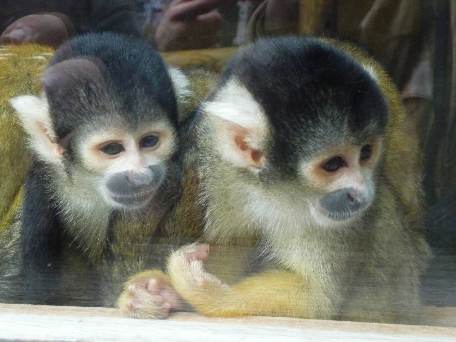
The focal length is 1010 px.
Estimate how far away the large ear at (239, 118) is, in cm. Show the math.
Edge pixels: (227, 81), (260, 168)
Physical size ~ 4.2 cm
Size in the image = sqrt((260 - 227)**2 + (168 - 81)**2) = 93 px
Distance from the camera = focal length * physical size / size in the image = 1010 * 4.2 / 93 = 45.6 cm
